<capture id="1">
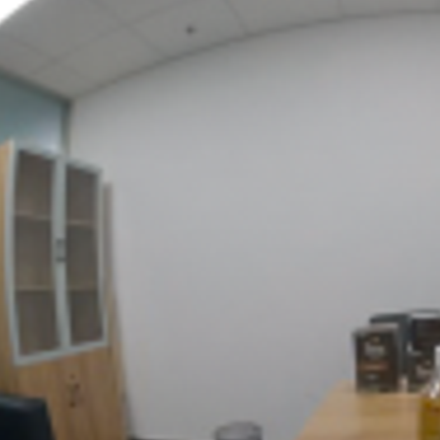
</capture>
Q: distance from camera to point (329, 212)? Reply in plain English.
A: 2.13 meters from the camera.
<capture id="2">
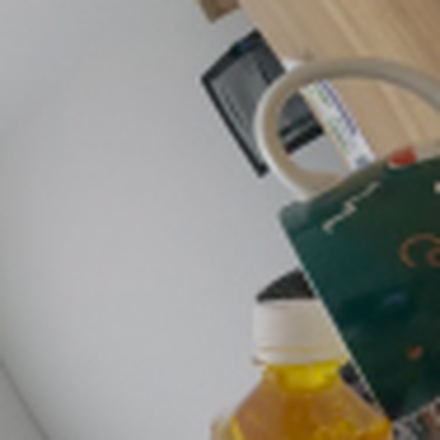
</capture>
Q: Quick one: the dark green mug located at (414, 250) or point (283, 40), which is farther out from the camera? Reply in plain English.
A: Point (283, 40) lies farther out.
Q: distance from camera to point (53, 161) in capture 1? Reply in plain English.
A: The camera is 2.17 meters from point (53, 161) in capture 1.
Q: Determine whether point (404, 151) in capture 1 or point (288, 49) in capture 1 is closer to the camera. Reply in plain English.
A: That would be point (404, 151) in capture 1.
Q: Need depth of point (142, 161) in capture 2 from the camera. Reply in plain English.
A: About 1.80 meters.
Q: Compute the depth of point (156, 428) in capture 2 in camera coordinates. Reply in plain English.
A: I'd estimate 1.74 meters.
